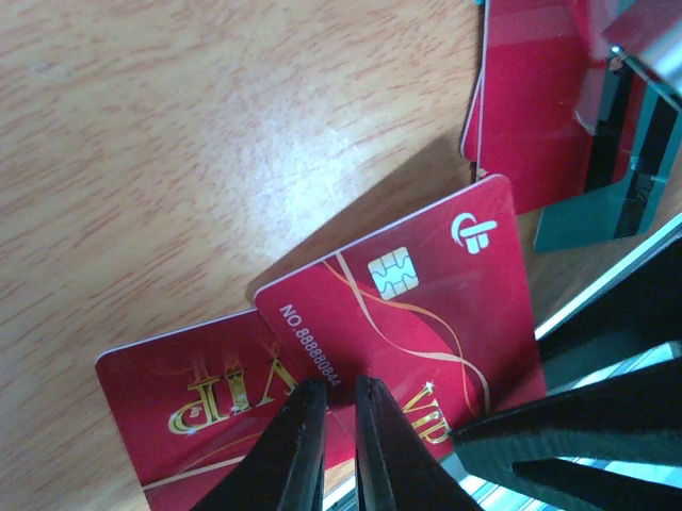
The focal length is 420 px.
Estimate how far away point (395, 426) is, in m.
0.069
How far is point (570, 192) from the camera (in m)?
0.109
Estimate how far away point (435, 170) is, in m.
0.088
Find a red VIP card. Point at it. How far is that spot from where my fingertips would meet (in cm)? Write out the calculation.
Where the fingertips would meet: pixel (340, 399), depth ≈ 9.5 cm
Red VIP card: pixel (195, 393), depth ≈ 8.2 cm
Ahead = object depth − fingertip depth = 8.2 − 9.5 = -1.3 cm
Right of the fingertips ≈ -2.9 cm
Down from the fingertips ≈ -0.6 cm
Total distance = √(ahead² + right² + down²) = √((-1.3)² + (-2.9)² + (-0.6)²) = 3.2 cm
